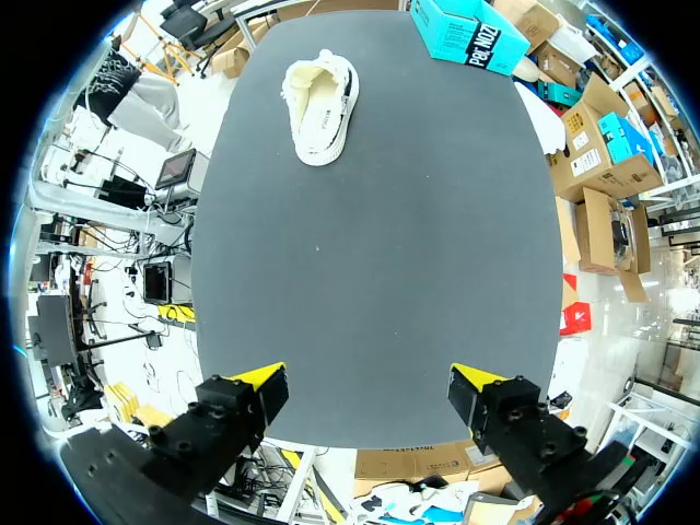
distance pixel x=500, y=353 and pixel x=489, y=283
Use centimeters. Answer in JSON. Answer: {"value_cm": 12.2}
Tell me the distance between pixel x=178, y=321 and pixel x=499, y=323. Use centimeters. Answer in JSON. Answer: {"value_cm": 162.4}
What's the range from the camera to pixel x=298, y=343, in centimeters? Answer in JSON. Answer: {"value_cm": 33.1}
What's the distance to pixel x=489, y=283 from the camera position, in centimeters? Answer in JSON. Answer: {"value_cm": 32.6}
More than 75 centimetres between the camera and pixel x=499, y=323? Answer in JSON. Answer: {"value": false}
